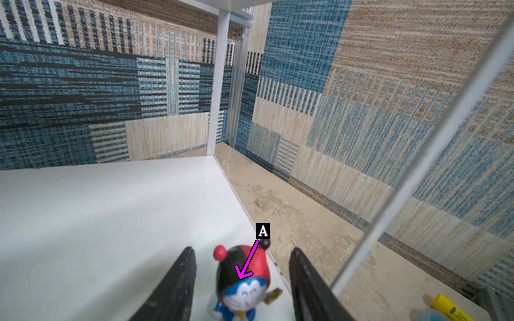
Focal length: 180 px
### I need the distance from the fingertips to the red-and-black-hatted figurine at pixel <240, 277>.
Around 12 mm.

